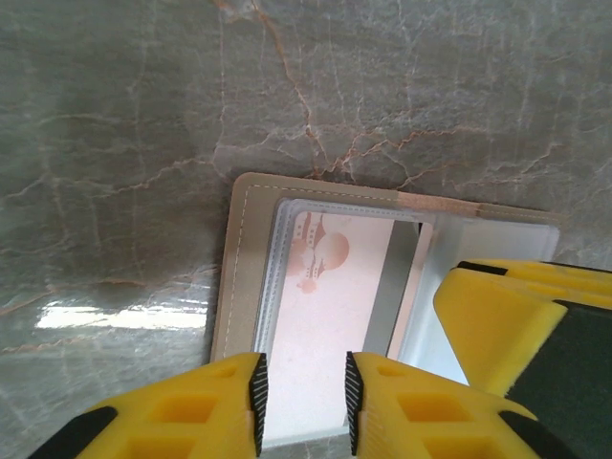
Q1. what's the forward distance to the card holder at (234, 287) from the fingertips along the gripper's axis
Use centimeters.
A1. Approx. 3.3 cm

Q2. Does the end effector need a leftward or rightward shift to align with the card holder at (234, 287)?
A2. Left

